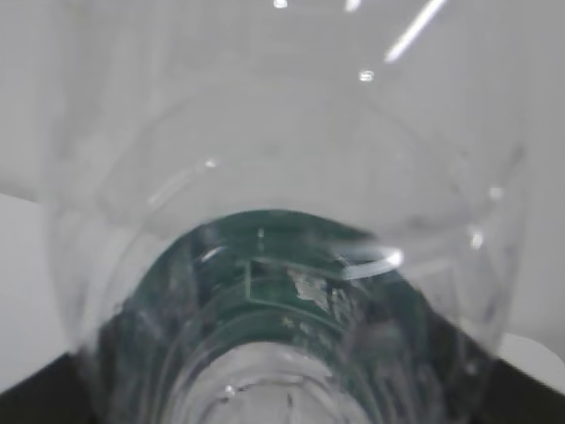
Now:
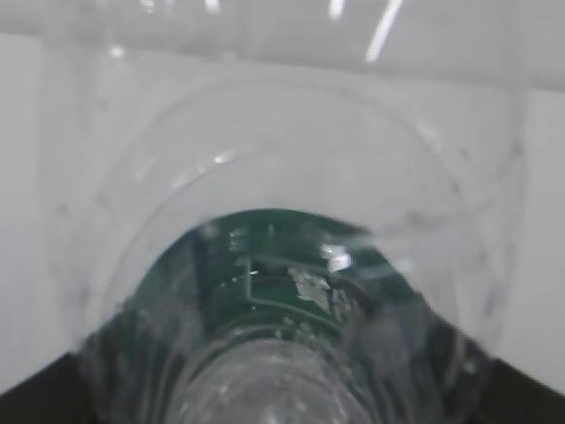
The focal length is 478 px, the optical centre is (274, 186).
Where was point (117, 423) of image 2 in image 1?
on the gripper
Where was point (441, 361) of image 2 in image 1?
on the gripper
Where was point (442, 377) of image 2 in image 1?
on the gripper
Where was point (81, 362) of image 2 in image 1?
on the gripper
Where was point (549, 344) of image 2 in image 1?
out of view
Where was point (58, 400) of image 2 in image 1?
on the gripper
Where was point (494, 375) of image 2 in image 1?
on the gripper
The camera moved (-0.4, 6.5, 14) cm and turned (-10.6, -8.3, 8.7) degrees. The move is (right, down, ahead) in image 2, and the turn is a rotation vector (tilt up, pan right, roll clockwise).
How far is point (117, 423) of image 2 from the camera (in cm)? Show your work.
In image 1: it moves with the camera, so can't triangulate
Depth ≈ 7.2 cm
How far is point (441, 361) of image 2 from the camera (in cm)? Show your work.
In image 1: it moves with the camera, so can't triangulate
Depth ≈ 7.8 cm
